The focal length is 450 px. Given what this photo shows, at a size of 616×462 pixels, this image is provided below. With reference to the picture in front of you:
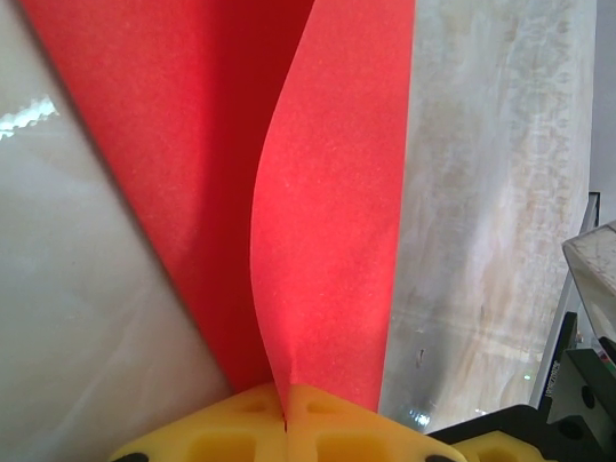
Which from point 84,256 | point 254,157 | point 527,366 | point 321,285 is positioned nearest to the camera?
point 84,256

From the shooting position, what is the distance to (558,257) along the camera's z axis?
417mm

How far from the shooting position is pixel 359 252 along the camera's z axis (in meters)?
0.119

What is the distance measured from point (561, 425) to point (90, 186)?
13.0 cm

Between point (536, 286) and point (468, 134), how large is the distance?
205mm

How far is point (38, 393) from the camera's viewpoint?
0.191ft

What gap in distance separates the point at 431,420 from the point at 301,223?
128 mm

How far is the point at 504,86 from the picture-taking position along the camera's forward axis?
0.728ft

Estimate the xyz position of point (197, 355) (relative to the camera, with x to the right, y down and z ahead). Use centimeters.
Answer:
(-2.0, 2.3, 8.1)

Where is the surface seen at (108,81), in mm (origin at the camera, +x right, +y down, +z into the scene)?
(-28, -21, 62)

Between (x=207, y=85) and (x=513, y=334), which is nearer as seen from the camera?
(x=207, y=85)

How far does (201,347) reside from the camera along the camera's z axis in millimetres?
82

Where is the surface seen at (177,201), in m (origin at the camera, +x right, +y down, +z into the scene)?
(-0.021, -0.005, 0.072)

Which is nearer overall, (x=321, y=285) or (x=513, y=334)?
(x=321, y=285)

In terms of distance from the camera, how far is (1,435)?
2.16 inches

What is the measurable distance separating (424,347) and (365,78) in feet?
0.341

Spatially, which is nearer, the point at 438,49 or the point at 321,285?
the point at 321,285

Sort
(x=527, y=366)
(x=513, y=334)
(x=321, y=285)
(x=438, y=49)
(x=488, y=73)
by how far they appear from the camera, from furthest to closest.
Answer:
(x=527, y=366) → (x=513, y=334) → (x=488, y=73) → (x=438, y=49) → (x=321, y=285)

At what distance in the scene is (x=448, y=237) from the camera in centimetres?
18.1

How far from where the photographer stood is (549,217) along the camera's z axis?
0.357 meters

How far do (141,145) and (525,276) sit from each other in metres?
0.294

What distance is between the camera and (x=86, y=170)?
0.061 meters

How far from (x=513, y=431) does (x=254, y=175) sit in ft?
0.323
